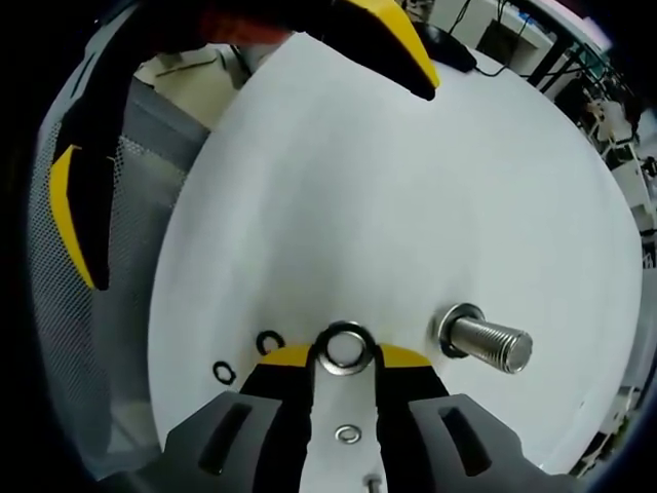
What's the distance from my viewpoint to the spot at [489, 228]?
a) 0.07 m b) 0.04 m c) 0.13 m
-> c
How far off is the spot at [386, 118] from whoever took this picture?
a) 0.14 m b) 0.28 m
-> a
I want to know how far the spot at [480, 131] is from the camera.
a) 0.10 m b) 0.20 m c) 0.14 m d) 0.07 m
-> c
